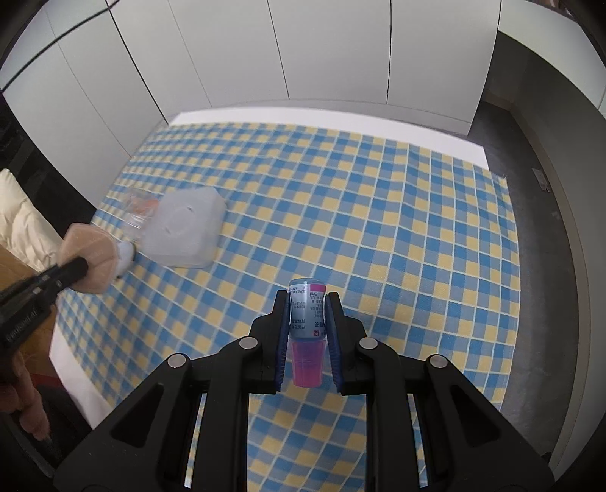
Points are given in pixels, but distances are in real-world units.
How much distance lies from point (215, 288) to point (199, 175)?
0.16 m

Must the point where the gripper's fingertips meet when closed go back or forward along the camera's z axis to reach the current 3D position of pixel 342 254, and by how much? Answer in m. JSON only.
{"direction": "forward", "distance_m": 0.067}

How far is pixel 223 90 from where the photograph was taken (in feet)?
3.28

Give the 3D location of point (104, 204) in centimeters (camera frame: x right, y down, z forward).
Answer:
(-34.3, -5.9, 28.9)

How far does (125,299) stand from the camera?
20.2 cm

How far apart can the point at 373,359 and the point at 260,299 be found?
0.13m

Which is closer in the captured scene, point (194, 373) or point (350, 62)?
point (194, 373)

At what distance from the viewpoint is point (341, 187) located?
0.23m

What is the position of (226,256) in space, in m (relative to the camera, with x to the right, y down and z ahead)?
(-0.073, 0.017, 0.211)

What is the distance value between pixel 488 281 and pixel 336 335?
0.573ft

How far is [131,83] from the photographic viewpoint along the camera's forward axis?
85.2 centimetres

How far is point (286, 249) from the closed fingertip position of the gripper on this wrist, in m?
0.08

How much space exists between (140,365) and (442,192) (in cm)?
36.0

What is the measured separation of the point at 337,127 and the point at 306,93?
0.87 metres

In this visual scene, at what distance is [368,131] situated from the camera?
0.27 m

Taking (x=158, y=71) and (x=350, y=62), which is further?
(x=158, y=71)

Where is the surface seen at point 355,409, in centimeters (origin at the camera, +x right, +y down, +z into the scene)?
(3.8, 12.6, 13.6)

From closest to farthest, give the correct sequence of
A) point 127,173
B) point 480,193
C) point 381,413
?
point 381,413 < point 480,193 < point 127,173

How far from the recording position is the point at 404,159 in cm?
23.7

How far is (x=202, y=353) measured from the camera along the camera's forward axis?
170 mm

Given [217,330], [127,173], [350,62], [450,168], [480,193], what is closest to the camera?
[217,330]

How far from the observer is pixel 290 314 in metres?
0.11

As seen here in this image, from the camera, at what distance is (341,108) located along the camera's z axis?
992mm

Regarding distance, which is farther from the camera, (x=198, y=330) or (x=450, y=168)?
(x=450, y=168)

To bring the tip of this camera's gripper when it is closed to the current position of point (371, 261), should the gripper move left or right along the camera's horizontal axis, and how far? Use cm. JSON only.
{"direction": "right", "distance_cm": 5.5}

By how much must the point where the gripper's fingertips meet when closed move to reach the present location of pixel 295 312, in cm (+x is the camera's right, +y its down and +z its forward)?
(-0.5, 0.0, -1.8)
